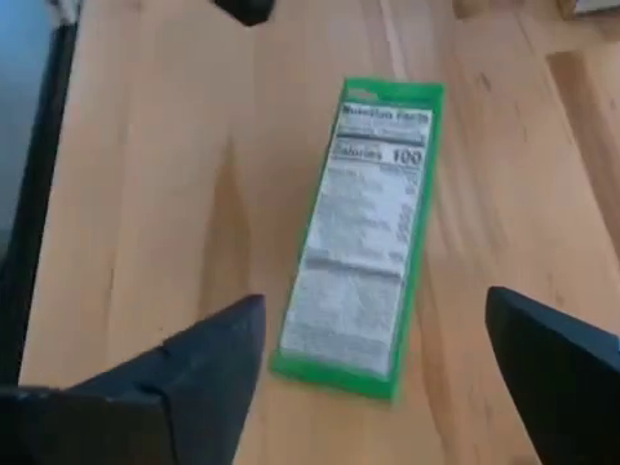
Operator: Estimate depth: the spot at column 124, row 187. Use centimeters. Roughly is fine. Reply in plain English.
Robot: Around 26 centimeters.
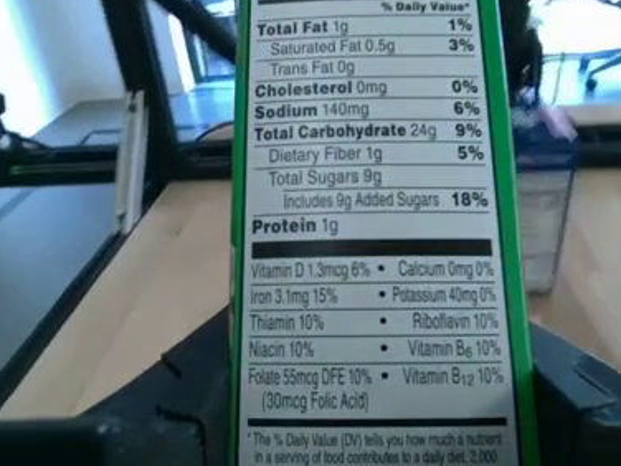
Operator: Estimate depth: the spot at column 491, row 45. Use centimeters. Roughly is fine. Reply in plain English.
Robot: Around 8 centimeters.
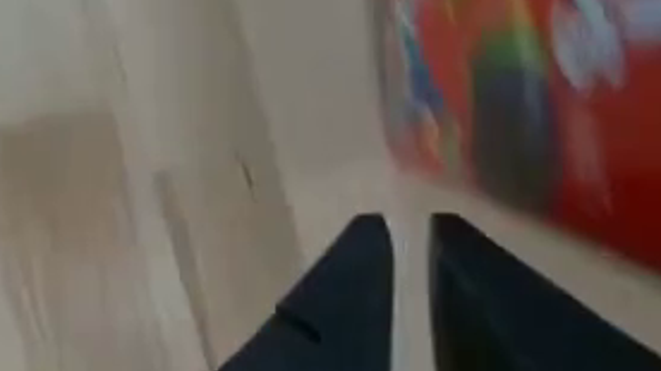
Operator: Estimate depth: the spot at column 235, row 166. Use centimeters. Roughly is fine. Reply in plain English.
Robot: Around 21 centimeters.
